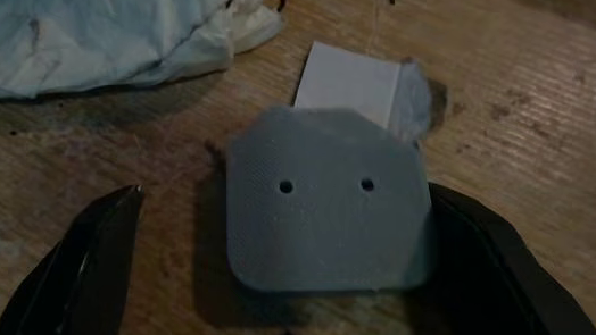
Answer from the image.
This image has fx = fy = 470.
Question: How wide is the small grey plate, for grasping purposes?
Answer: ~1.6 in

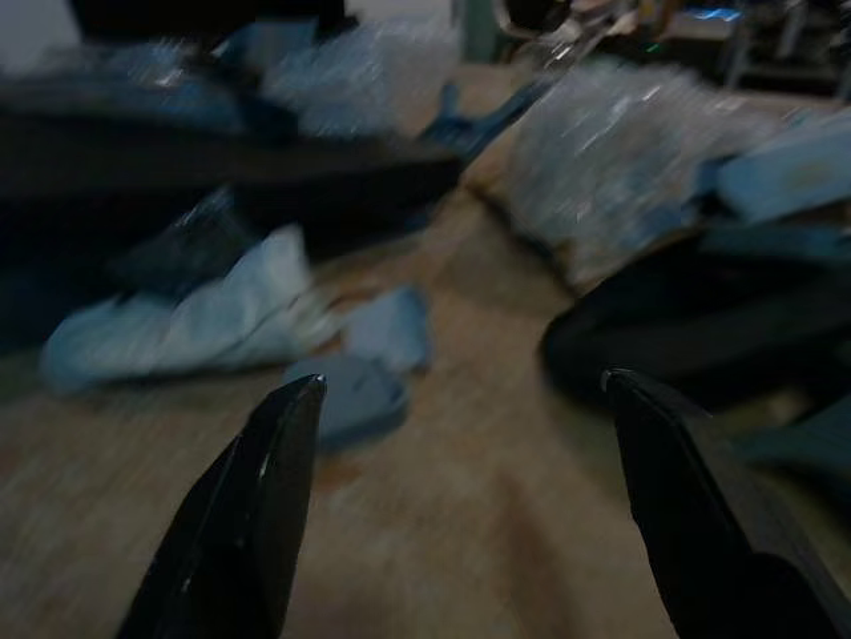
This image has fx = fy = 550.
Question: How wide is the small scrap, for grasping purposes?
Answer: ~1.3 in

